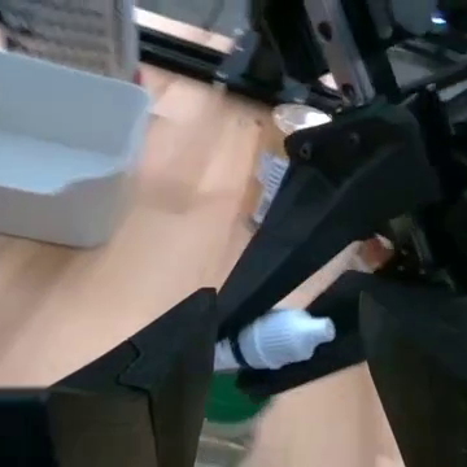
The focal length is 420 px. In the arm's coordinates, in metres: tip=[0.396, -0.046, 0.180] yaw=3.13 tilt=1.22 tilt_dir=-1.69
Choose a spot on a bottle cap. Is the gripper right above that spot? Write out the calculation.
Bottle cap: at (287, 336)
Going straight down, the gripper lands at: (275, 340)
Gap right in the picture ≈ 0.003 m
Gap up in the picture ≈ 0.001 m
Picture right, in the arm's axes = (cos(yaw), sin(yaw)) = (cos(3.13), sin(3.13)) = (-1.000, 0.012)
Picture up, in the arm's axes = (-sin(yaw), cos(yaw)) = (-0.012, -1.000)
Move = gap right × picture right + gap up × picture up = 0.003 × (-1.000, 0.012) + 0.001 × (-0.012, -1.000) = (-0.003, -0.001) m
Goal = tip + move = (0.396, -0.046) + (-0.003, -0.001) = (0.393, -0.047) m
Length of the move = √((-0.003)² + (-0.001)²) = 0.003 m
Lined up (within 0.02 m)? 0.003 < 0.02, so yes
